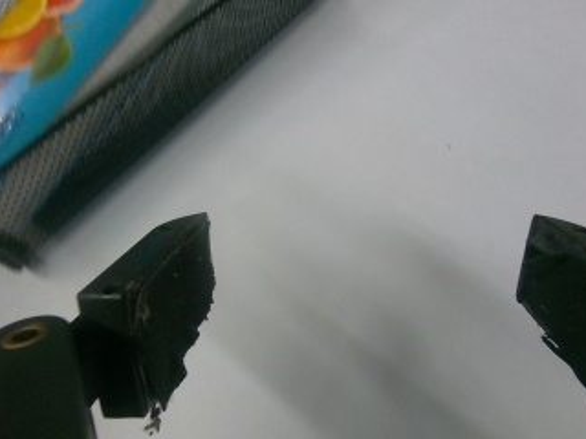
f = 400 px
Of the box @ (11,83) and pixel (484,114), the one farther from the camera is pixel (484,114).
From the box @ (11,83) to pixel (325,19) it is 8 inches.
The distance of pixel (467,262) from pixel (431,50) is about 7 inches.
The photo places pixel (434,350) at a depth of 7 inches.
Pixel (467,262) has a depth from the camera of 8 inches.
